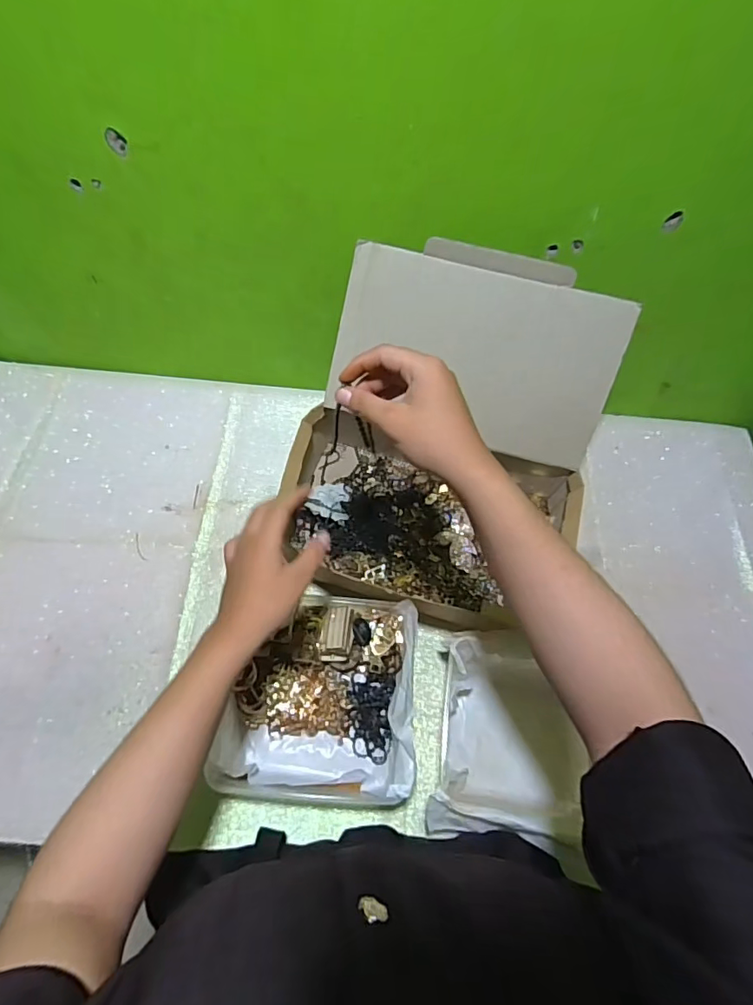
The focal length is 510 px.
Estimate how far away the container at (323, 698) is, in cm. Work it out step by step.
Endpoints: (312, 587), (312, 803)
True size ≈ 23.2 cm
Size in the image = 803 − 587 = 216 px
Distance = focal length × true size / size in the image = 510 × 23.2 / 216 = 54.8 cm
